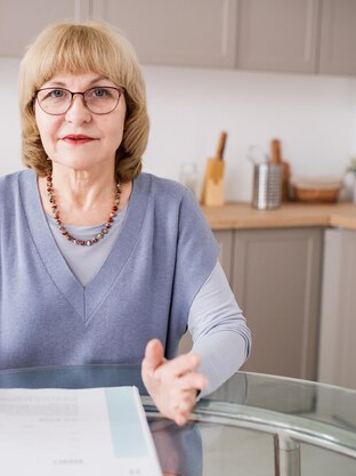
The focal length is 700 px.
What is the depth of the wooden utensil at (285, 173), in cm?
349.8
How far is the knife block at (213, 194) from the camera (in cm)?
327.9
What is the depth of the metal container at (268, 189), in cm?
321.7
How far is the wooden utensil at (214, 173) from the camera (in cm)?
327.7
